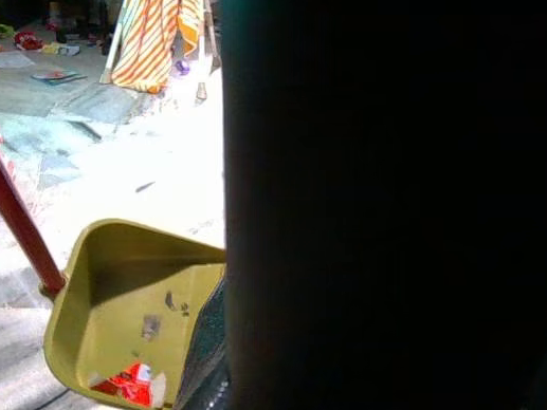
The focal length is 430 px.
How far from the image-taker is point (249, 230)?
62mm

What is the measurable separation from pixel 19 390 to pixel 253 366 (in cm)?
99.4

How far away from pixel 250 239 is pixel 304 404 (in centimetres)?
2.7

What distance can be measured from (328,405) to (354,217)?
3.0 cm

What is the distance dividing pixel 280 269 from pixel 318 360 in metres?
0.015

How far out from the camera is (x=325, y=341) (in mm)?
62

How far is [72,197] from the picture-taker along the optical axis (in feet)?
4.427

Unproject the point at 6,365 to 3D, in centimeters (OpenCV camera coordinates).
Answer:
(-54.8, 33.0, 89.0)

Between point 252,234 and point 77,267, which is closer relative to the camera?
point 252,234

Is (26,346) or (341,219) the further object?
(26,346)

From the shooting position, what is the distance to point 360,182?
55 millimetres

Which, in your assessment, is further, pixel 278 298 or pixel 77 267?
pixel 77 267

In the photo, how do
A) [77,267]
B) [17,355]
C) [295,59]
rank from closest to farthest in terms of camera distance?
[295,59] → [77,267] → [17,355]

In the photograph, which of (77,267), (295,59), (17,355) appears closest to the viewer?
(295,59)

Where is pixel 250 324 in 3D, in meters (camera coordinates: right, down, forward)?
(-0.004, 0.018, 0.066)

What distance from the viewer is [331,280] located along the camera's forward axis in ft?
0.200

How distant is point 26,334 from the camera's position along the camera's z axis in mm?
950

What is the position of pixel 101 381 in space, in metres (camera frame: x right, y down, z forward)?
(-0.235, 0.241, 0.588)

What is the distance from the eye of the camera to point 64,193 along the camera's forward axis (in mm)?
1358

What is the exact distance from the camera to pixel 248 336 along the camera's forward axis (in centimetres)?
6.7

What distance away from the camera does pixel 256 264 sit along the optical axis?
0.208 feet
